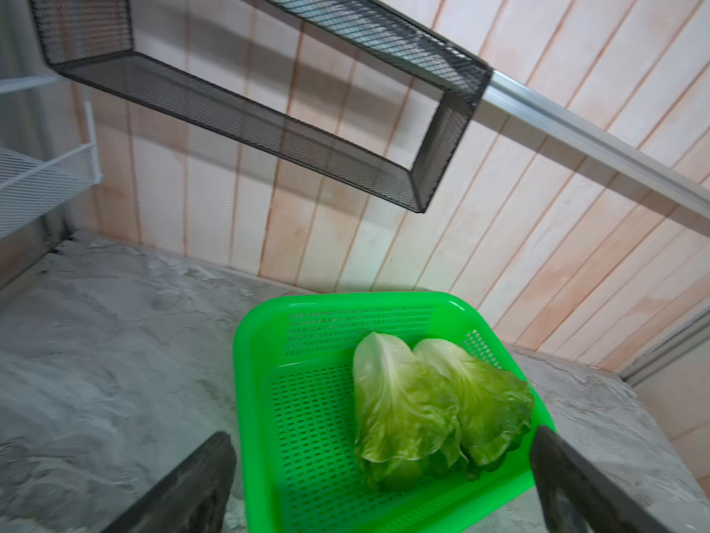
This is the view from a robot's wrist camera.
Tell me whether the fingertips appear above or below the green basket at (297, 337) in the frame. below
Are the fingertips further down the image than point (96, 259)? yes
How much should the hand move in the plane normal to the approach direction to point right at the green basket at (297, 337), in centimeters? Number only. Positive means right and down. [-11, 15]
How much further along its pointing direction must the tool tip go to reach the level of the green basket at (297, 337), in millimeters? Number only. 243
